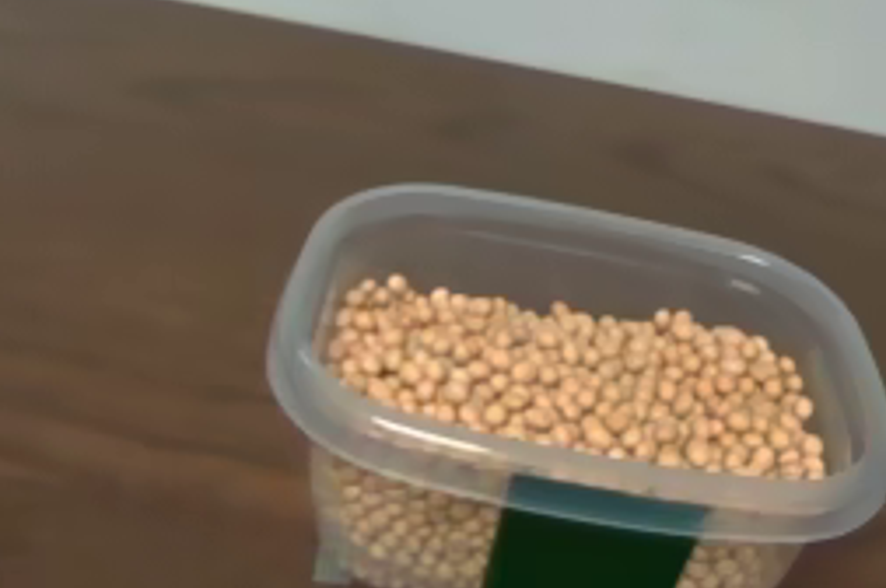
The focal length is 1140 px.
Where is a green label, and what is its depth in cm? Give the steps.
Pixel: (586, 575)
Opposite edges: (496, 544), (669, 587)
Apparent size = √((669 - 496)² + (587 - 544)²) = 178 px
Actual size ≈ 4.3 cm
Depth = focal length × actual size / apparent size = 1140 × 4.3 / 178 = 27.5 cm
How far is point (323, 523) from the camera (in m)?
0.29
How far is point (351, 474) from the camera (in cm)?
26.7
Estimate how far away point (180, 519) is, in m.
0.31
